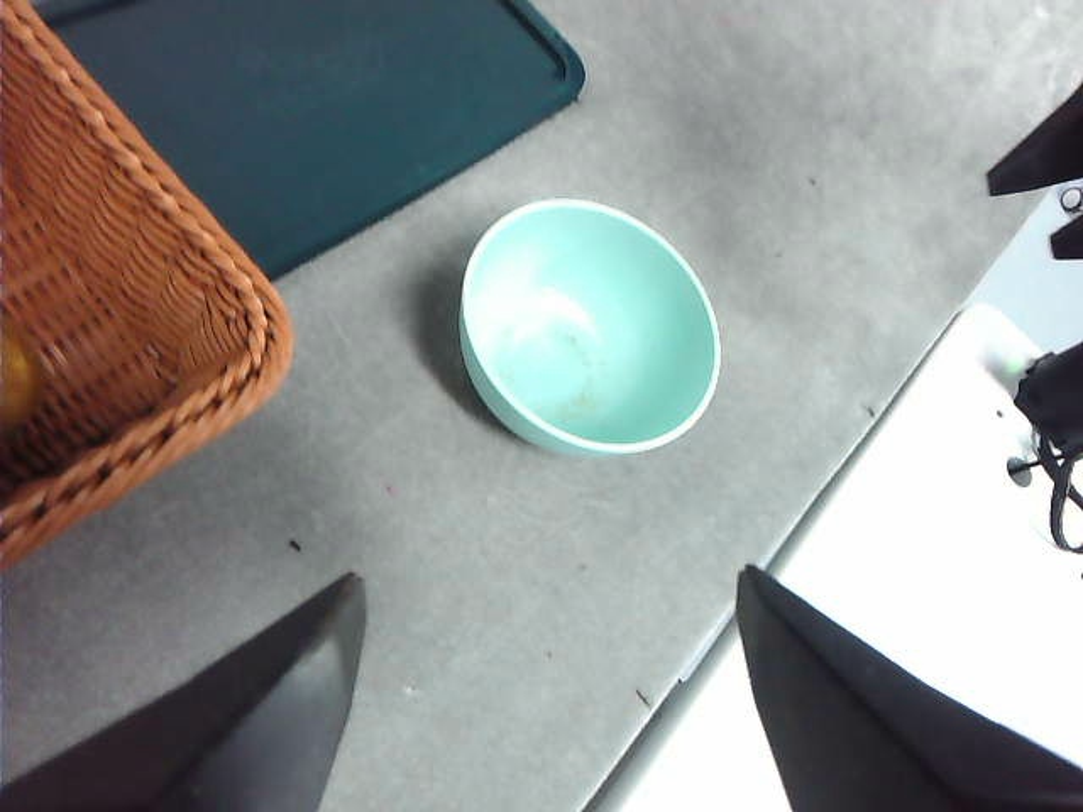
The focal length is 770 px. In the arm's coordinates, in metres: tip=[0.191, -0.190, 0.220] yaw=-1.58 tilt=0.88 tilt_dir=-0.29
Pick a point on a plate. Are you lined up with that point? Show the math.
Plate: at (307, 119)
Going straight down, the gripper lands at: (395, 718)
Error right in the image ~ -0.069 m
Error up in the image ~ 0.265 m
Image right, in the arm's axes = (cos(yaw), sin(yaw)) = (cos(-1.58), sin(-1.58)) = (-0.009, -1.000)
Image up, in the arm's axes = (-sin(yaw), cos(yaw)) = (1.000, -0.009)
Move = error right * image right + error up * image up = -0.069 * (-0.009, -1.000) + 0.265 * (1.000, -0.009) = (0.266, 0.067) m
Goal = tip + move = (0.191, -0.190) + (0.266, 0.067) = (0.457, -0.123) m
Distance to move = sqrt(0.266**2 + 0.067**2) = 0.274 m
Lined up (within 0.02 m)? 0.274 >= 0.02, so no
